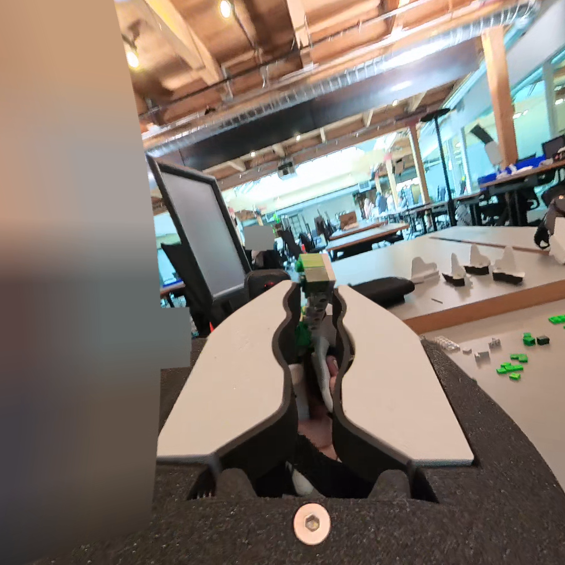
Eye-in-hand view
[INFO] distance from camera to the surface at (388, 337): 91 mm.
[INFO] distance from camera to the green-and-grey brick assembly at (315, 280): 129 mm.
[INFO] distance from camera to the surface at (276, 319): 102 mm.
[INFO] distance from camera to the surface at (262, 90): 4530 mm.
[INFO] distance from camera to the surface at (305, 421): 215 mm.
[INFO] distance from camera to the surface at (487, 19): 3880 mm.
